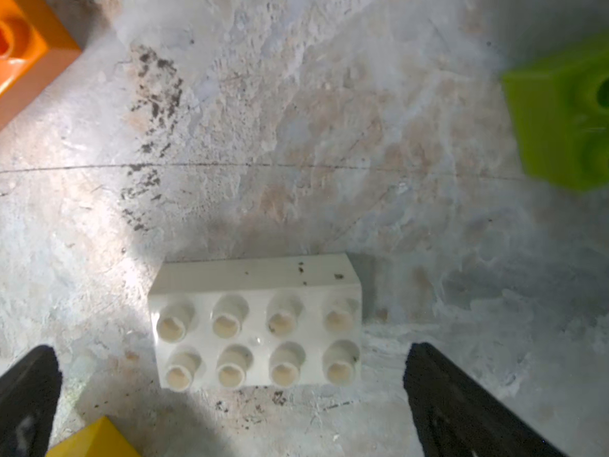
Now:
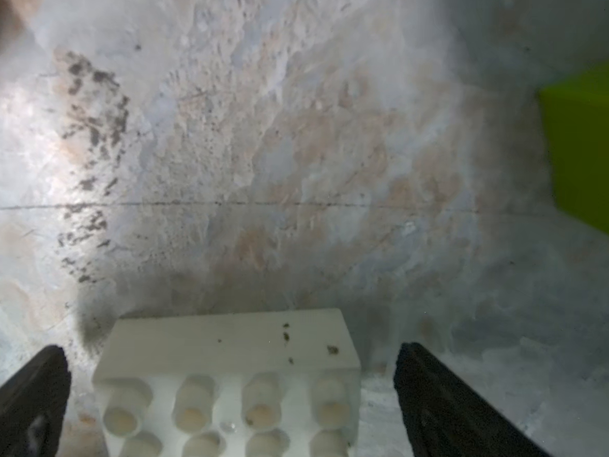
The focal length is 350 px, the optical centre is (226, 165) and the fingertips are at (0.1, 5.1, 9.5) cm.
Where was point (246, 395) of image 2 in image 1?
[269, 311]
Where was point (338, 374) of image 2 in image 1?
[344, 293]
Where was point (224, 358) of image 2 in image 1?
[251, 282]
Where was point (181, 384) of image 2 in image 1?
[217, 302]
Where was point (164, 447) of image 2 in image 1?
[202, 361]
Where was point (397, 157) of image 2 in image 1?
[390, 129]
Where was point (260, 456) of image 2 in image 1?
[281, 363]
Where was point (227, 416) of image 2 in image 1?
[254, 332]
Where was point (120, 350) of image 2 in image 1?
[168, 278]
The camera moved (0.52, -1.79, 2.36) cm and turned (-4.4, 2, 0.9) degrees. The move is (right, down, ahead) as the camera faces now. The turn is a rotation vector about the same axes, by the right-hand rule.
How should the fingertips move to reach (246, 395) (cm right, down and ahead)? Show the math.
Match in image 1: (269, 311)
Lens distortion: small
Corrected for the turn = (269, 311) rotated by (4.4, -2, -0.9) degrees = (258, 279)
Shift in y = 279 - 395 = -116 px
Pixels from centre = 279 - 165 = 114 px
Depth = (focal length * move down - pixels from centre * move ahead) / shift = (350 * (-1.79) - 114 * 2.36) / (-116) = (-626.5 - 269.04) / (-116) = -895.54 / (-116) = 7.7 cm
Right of the camera ≈ 0.4 cm
Down from the camera ≈ 4.7 cm
From the fingertips = (right, down, depth) - fingertips = (0.4, 4.7, 7.7) - (0.1, 5.1, 9.5) = (0.3, -0.4, -1.8) cm
Would the fingertips close on that exact spot? maybe
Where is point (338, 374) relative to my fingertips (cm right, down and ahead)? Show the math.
Match in image 1: (344, 293)
Lens distortion: small
Corrected for the turn = (344, 293) rotated by (4.4, -2, -0.9) degrees = (330, 260)
Shift in y = 260 - 374 = -114 px
Pixels from centre = 260 - 165 = 95 px
Depth = (focal length * move down - pixels from centre * move ahead) / shift = (350 * (-1.79) - 95 * 2.36) / (-114) = (-626.5 - 224.2) / (-114) = -850.7 / (-114) = 7.5 cm
Right of the camera ≈ 2.4 cm
Down from the camera ≈ 4.2 cm
From the fingertips = (right, down, depth) - fingertips = (2.4, 4.2, 7.5) - (0.1, 5.1, 9.5) = (2.3, -0.9, -2.0) cm
Would the fingertips close on that exact spot? maybe
